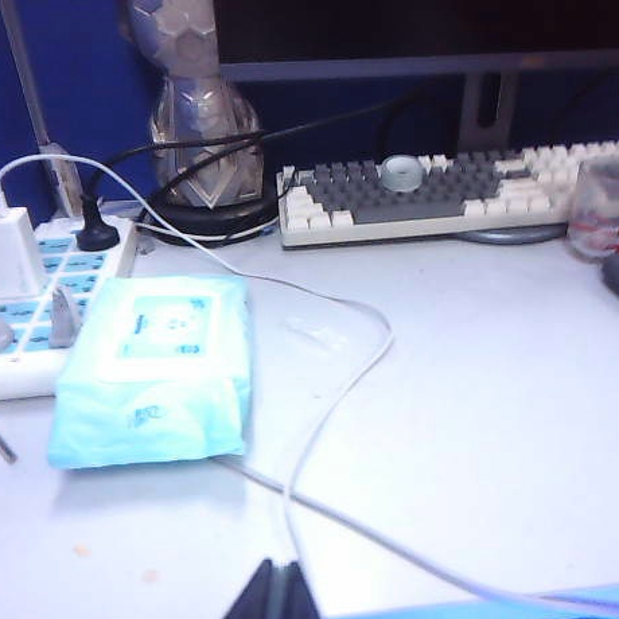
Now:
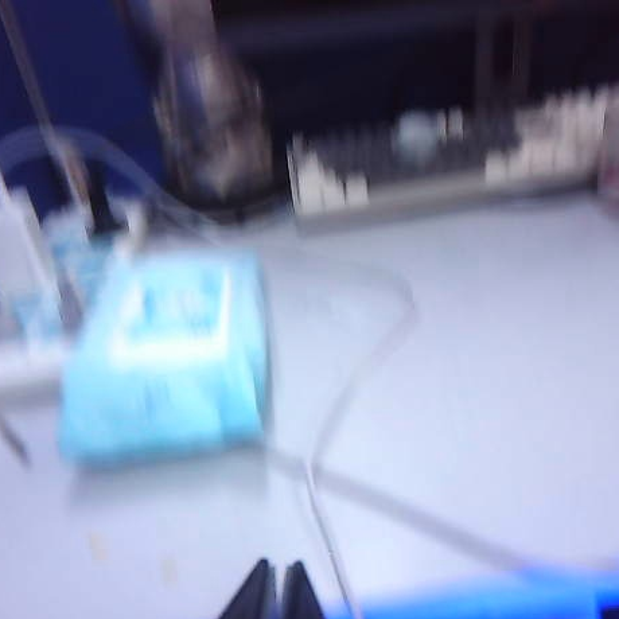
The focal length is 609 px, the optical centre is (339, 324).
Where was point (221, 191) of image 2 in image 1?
[211, 210]
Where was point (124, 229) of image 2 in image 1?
[115, 245]
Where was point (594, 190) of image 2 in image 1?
[564, 234]
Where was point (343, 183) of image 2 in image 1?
[330, 210]
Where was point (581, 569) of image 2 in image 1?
[531, 592]
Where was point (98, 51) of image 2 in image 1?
[100, 69]
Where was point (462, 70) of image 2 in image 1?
[448, 112]
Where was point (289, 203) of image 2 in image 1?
[277, 226]
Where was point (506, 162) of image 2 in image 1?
[484, 202]
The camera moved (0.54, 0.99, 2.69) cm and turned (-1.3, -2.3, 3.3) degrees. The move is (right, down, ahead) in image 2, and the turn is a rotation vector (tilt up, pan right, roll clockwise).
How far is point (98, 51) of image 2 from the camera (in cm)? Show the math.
In image 1: (100, 69)
Lens distortion: small
With the camera's turn undone = (100, 69) rotated by (1.3, 2.3, -3.3) degrees = (111, 70)
Parallax in y = 70 − 51 = 19 px
Pixels from centre = 70 − 324 = -254 px
Depth = (focal length × move down − pixels from centre × move ahead) / parallax = (609 × 0.99 − (-254) × 2.69) / 19 = (602.91 − (-683.26)) / 19 = 1286.17 / 19 = 67.7 cm
